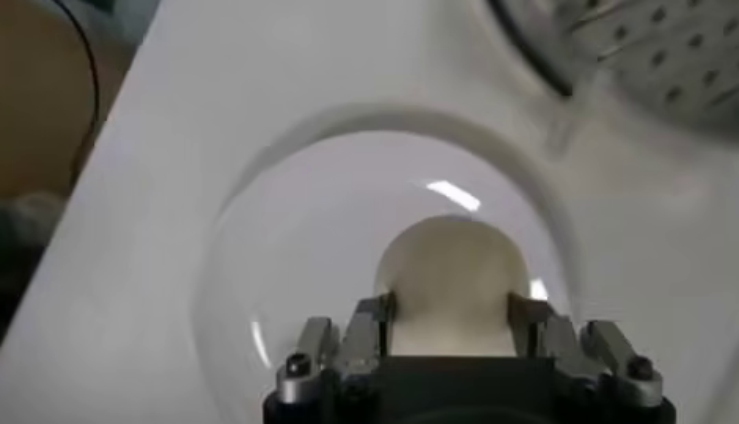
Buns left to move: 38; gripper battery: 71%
What's the distance from my viewpoint to the steamer seen at column 673, row 38 (inches)? Number only. 11.1
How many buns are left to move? There are 38 buns left to move.
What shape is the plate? Round
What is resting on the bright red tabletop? The tabletop is white, not red, and there is a plate on it.
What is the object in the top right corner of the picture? It is a metal item with a pattern of small holes, which looks like a steamer.
Can you tell how far pixel column 164, row 118 is from the camera (inches)? Number only. 17.4
